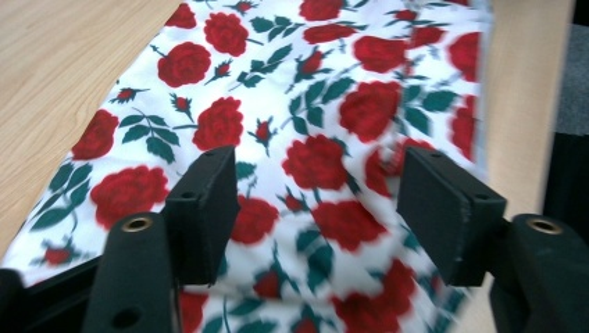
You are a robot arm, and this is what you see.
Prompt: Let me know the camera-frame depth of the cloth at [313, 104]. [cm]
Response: The camera is 18.5 cm from the cloth at [313, 104].

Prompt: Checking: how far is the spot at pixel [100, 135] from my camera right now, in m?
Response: Close to 0.191 m.

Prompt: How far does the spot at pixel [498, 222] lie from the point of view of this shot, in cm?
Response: Maybe 7.3 cm.

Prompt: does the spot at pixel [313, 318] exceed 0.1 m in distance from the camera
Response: Yes.

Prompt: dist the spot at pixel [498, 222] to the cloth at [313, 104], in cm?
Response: I get 12.9 cm.

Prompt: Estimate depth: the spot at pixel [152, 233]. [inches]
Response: Its depth is about 2.7 in.

